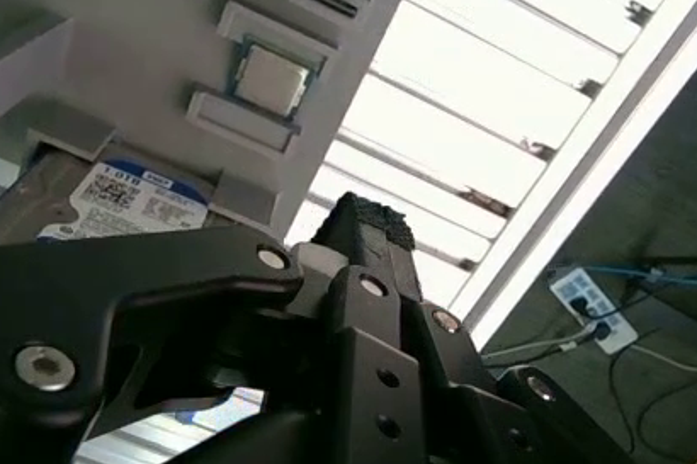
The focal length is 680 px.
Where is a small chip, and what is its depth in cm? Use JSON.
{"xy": [274, 82], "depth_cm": 33.4}
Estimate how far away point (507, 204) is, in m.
0.386
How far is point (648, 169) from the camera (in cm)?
124.1
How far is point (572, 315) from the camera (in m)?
1.416
